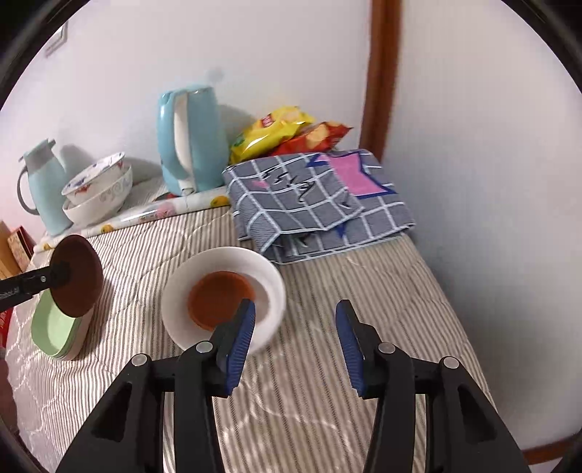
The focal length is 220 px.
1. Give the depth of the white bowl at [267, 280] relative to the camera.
22.4 centimeters
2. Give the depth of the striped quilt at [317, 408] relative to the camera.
17.9 centimeters
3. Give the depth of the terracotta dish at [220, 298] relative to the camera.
22.1 centimeters
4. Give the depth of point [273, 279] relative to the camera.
21.9 centimeters
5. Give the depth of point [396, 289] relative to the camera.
27.6 centimeters
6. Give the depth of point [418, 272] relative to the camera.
29.7 centimeters
